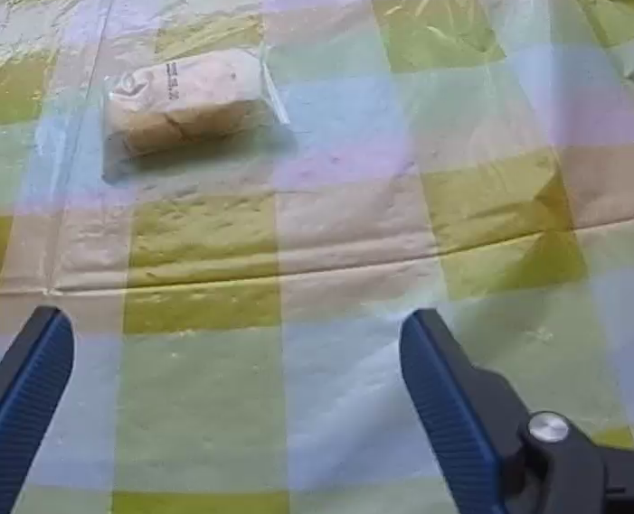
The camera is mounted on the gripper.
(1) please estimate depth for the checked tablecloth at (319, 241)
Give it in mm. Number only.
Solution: 200
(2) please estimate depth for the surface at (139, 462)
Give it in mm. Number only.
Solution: 164
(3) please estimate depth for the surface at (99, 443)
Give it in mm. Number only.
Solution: 167
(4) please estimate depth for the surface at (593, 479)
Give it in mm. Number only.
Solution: 71
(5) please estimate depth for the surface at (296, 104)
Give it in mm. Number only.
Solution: 232
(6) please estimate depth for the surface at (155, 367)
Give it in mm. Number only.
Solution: 180
